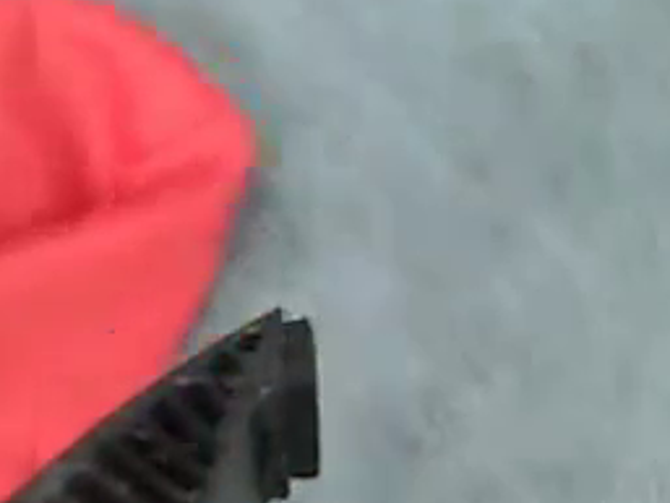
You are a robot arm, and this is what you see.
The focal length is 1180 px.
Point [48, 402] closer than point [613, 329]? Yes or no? Yes
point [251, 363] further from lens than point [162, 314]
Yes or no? No
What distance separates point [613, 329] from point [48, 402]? Approx. 138 mm
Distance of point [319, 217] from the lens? Approx. 268 mm
